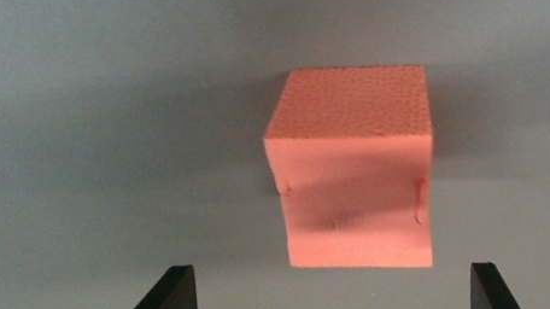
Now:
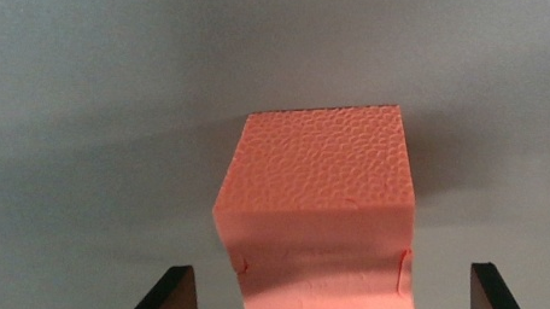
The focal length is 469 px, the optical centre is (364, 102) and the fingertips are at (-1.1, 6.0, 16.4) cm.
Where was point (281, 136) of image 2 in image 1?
[320, 87]
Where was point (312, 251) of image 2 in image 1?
[345, 178]
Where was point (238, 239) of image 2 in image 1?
[283, 163]
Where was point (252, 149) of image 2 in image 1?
[295, 95]
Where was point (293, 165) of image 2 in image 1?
[330, 108]
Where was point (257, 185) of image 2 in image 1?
[300, 121]
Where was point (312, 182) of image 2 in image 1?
[347, 120]
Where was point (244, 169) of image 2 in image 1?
[288, 110]
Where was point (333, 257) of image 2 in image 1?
[362, 184]
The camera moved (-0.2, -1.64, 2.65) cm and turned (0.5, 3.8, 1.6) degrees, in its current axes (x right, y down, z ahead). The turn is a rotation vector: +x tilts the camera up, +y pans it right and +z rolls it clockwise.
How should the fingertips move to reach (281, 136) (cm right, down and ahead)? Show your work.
In image 1: (320, 87)
Lens distortion: small
Corrected for the turn = (320, 87) rotated by (-0.5, -3.8, -1.6) degrees = (288, 93)
Disparity in y = 93 - 136 = -43 px
Pixels from centre = 93 - 102 = -9 px
Depth = (focal length * move down - pixels from centre * move ahead) / disparity = (469 * (-1.64) - (-9) * 2.65) / (-43) = (-769.16 - (-23.85)) / (-43) = -745.31 / (-43) = 17.3 cm
Right of the camera = (x - centre x) * depth / focal length = (281 - 364) * 17.3 / 469 = -3.1 cm
Down from the camera = (y - centre y) * depth / focal length = (136 - 102) * 17.3 / 469 = 1.3 cm
From the fingertips = (right, down, depth) - fingertips = (-3.1, 1.3, 17.3) - (-1.1, 6.0, 16.4) = (-2.0, -4.7, 0.9) cm
Between the fingers? no
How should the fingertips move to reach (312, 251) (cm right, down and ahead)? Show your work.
In image 1: (345, 178)
Lens distortion: small
Corrected for the turn = (345, 178) rotated by (-0.5, -3.8, -1.6) degrees = (316, 184)
Disparity in y = 184 - 251 = -67 px
Pixels from centre = 184 - 102 = 82 px
Depth = (focal length * move down - pixels from centre * move ahead) / disparity = (469 * (-1.64) - 82 * 2.65) / (-67) = (-769.16 - 217.3) / (-67) = -986.46 / (-67) = 14.7 cm
Right of the camera = (x - centre x) * depth / focal length = (312 - 364) * 14.7 / 469 = -1.6 cm
Down from the camera = (y - centre y) * depth / focal length = (251 - 102) * 14.7 / 469 = 4.7 cm
From the fingertips = (right, down, depth) - fingertips = (-1.6, 4.7, 14.7) - (-1.1, 6.0, 16.4) = (-0.5, -1.3, -1.7) cm
Between the fingers? maybe
